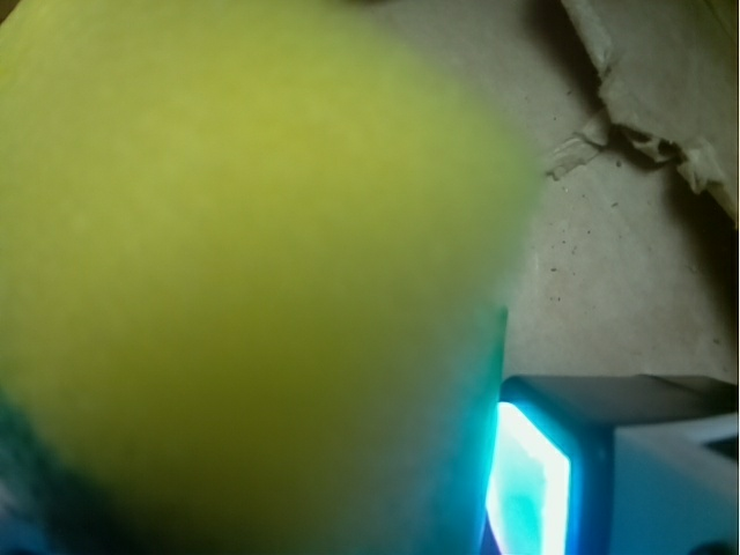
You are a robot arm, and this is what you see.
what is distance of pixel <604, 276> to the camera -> approx. 6.6 centimetres
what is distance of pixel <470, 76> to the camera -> approx. 7.7 centimetres
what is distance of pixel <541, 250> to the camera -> approx. 6.8 centimetres
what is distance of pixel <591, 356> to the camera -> approx. 6.3 centimetres
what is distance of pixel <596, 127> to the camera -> approx. 7.0 centimetres
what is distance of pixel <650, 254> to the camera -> approx. 6.6 centimetres
